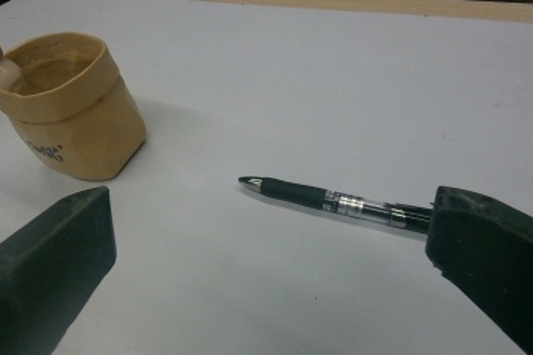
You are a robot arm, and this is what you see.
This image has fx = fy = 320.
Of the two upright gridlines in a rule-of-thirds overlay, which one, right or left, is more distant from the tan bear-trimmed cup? Right
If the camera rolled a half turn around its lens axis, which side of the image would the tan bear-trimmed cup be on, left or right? Right
